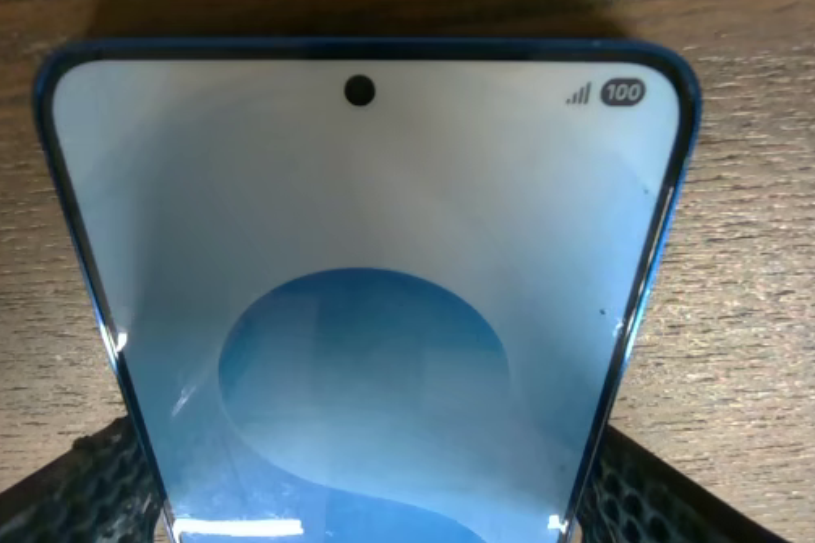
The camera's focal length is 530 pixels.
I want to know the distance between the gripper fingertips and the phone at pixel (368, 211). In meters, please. 0.052m
